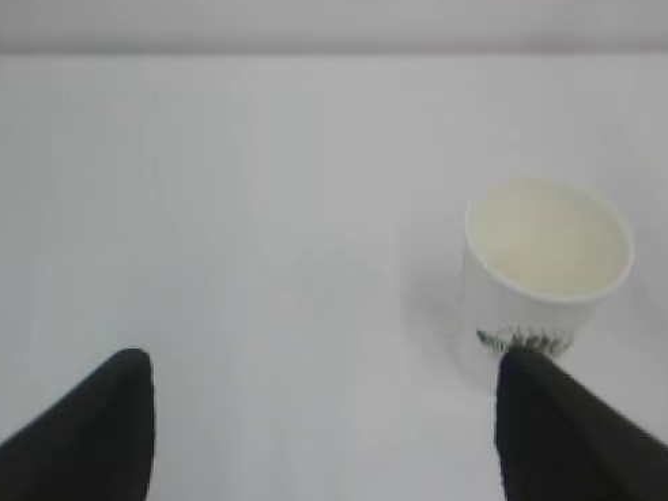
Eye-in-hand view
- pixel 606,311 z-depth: 464 millimeters.
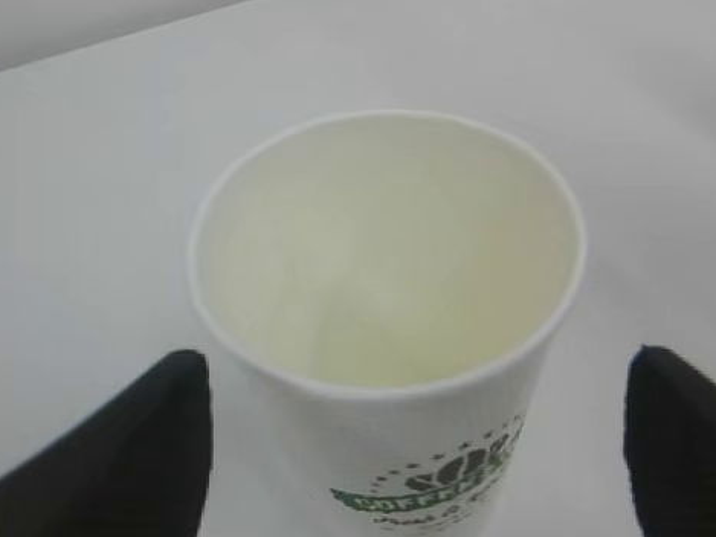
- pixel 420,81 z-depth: 401 millimeters.
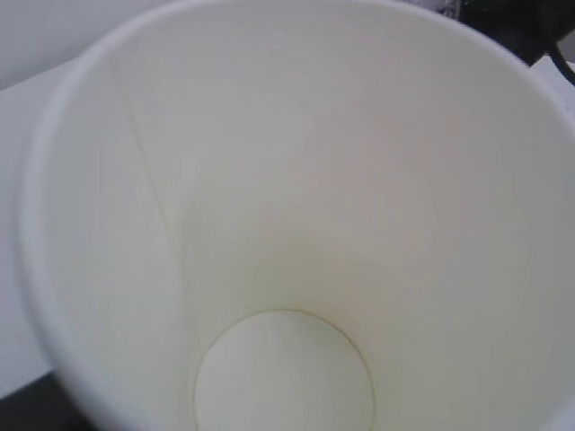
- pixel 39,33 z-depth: 462 millimeters.
